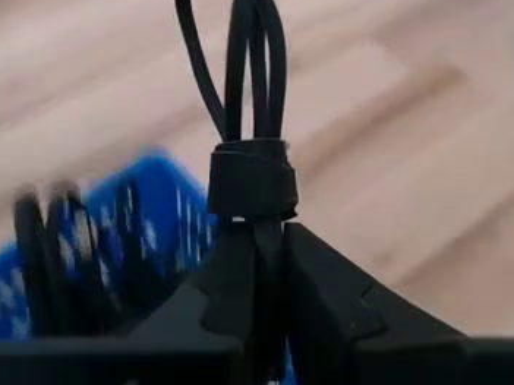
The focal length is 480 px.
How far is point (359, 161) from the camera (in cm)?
26.6
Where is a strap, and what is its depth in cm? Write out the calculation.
Position in the image: (251, 179)
Edges: (210, 180), (295, 180)
Span in pixels = 295 - 210 = 85 px
True span ~ 1.8 cm
Distance from the camera = focal length * true span / span in pixels = 480 * 1.8 / 85 = 10.2 cm
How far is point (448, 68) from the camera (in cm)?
30.1
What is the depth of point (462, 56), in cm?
30.6
